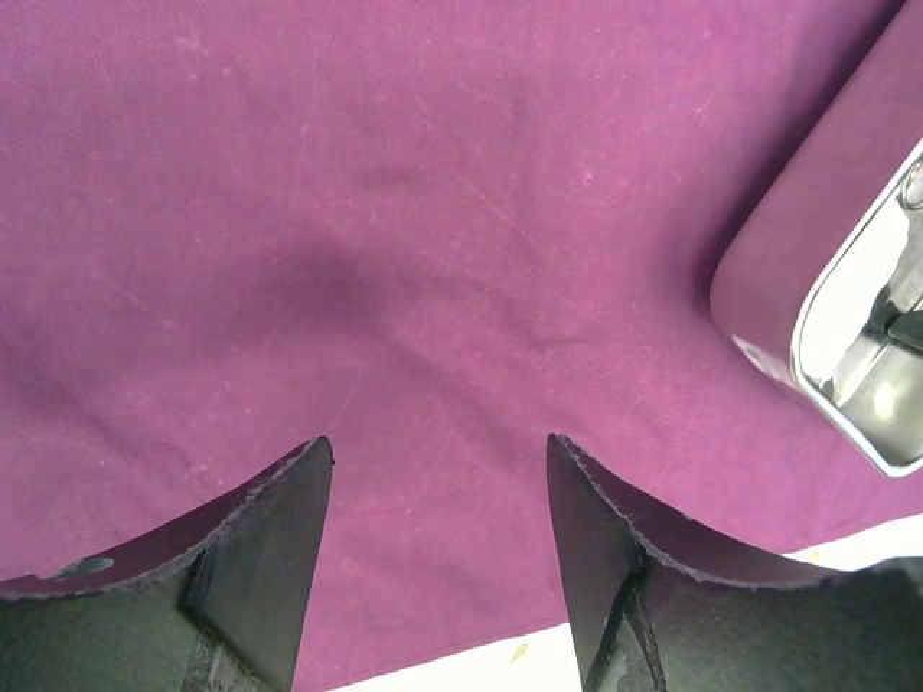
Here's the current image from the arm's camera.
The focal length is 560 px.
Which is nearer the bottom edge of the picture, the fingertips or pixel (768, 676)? pixel (768, 676)
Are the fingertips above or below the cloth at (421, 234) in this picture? below
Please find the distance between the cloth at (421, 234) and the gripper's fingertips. 7.9 centimeters
